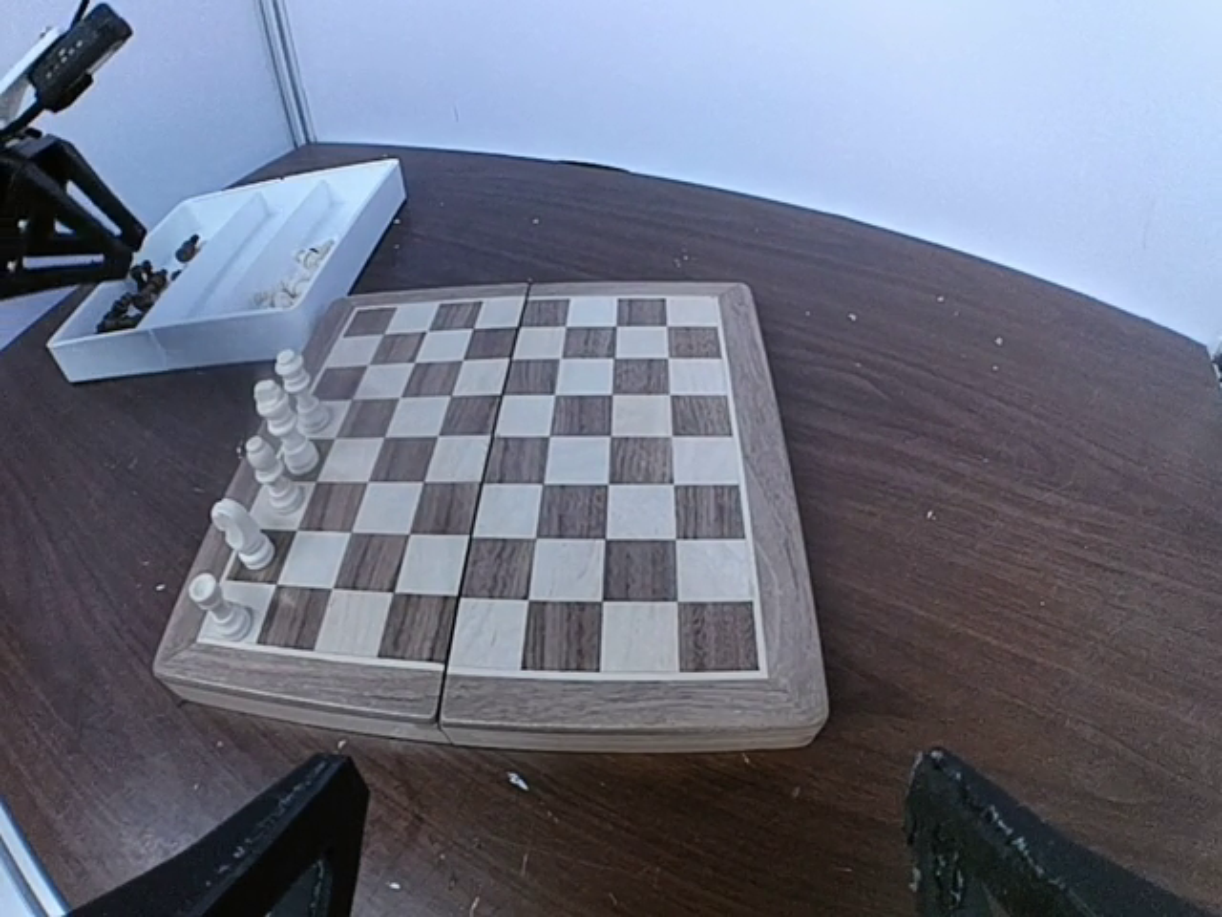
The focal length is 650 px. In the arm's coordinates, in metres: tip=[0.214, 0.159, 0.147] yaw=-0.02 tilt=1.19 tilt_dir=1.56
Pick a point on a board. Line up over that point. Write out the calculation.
Board: pixel (573, 478)
Going straight down, the gripper lands at: (643, 891)
Gap right in the picture ~ -0.027 m
Gap up in the picture ~ 0.174 m
Picture right, in the arm's axes = (cos(yaw), sin(yaw)) = (cos(-0.02), sin(-0.02)) = (1.000, -0.020)
Picture up, in the arm's axes = (-sin(yaw), cos(yaw)) = (0.020, 1.000)
Move = gap right * picture right + gap up * picture up = -0.027 * (1.000, -0.020) + 0.174 * (0.020, 1.000) = (-0.024, 0.175) m
Goal = tip + move = (0.214, 0.159) + (-0.024, 0.175) = (0.190, 0.334) m
Distance to move = sqrt((-0.024)**2 + 0.175**2) = 0.177 m
Lined up before the move (within 0.02 m)? 0.177 >= 0.02, so no
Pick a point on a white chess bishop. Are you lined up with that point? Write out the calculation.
White chess bishop: pixel (270, 469)
Going straight down, the gripper lands at: (643, 891)
Gap right in the picture ~ -0.167 m
Gap up in the picture ~ 0.161 m
Picture right, in the arm's axes = (cos(yaw), sin(yaw)) = (cos(-0.02), sin(-0.02)) = (1.000, -0.020)
Picture up, in the arm's axes = (-sin(yaw), cos(yaw)) = (0.020, 1.000)
Move = gap right * picture right + gap up * picture up = -0.167 * (1.000, -0.020) + 0.161 * (0.020, 1.000) = (-0.164, 0.164) m
Goal = tip + move = (0.214, 0.159) + (-0.164, 0.164) = (0.050, 0.323) m
Distance to move = sqrt((-0.164)**2 + 0.164**2) = 0.232 m
Lined up (within 0.02 m)? 0.232 >= 0.02, so no
